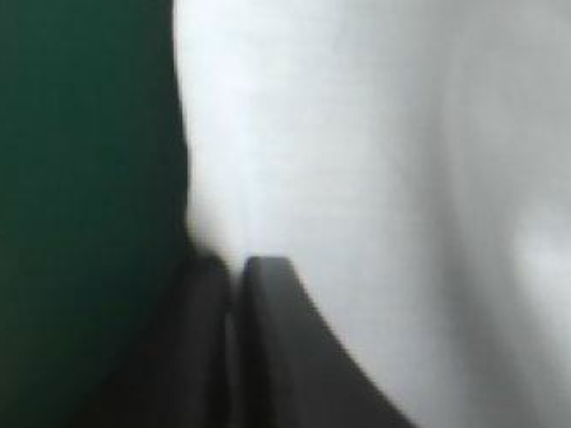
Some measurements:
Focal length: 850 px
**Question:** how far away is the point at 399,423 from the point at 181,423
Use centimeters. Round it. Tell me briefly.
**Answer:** About 2 cm.

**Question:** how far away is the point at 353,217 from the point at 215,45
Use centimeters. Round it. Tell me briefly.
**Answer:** About 3 cm.

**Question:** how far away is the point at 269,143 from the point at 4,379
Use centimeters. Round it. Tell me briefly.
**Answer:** About 5 cm.

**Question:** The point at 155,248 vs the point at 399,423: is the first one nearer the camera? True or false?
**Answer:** False

